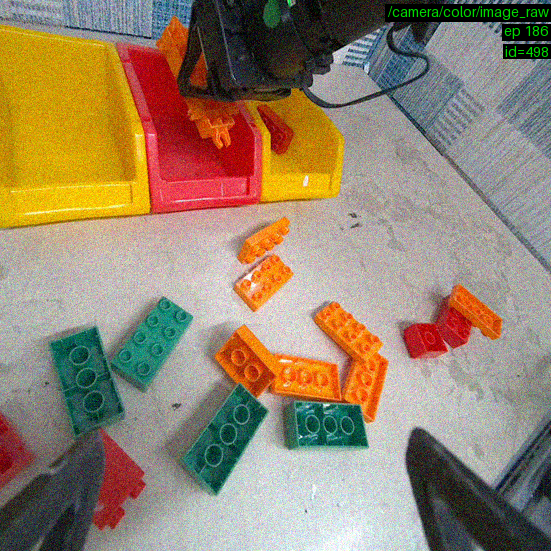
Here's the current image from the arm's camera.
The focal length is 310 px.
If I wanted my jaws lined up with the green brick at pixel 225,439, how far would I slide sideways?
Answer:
0.020 metres left
